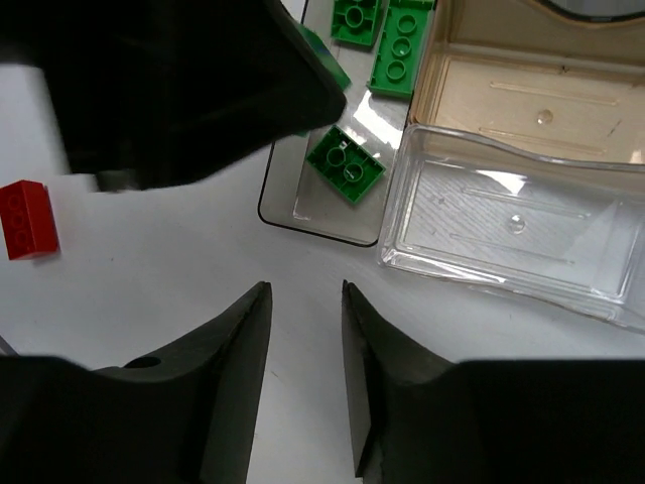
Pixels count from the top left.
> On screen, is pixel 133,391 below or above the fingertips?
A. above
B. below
B. below
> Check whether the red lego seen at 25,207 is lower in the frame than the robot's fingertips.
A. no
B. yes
A. no
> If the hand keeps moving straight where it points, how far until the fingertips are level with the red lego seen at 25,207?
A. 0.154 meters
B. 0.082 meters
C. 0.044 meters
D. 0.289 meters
A. 0.154 meters
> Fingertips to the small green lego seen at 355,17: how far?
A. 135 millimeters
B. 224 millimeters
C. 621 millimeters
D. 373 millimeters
B. 224 millimeters
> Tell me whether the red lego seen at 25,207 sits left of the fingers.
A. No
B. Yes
B. Yes
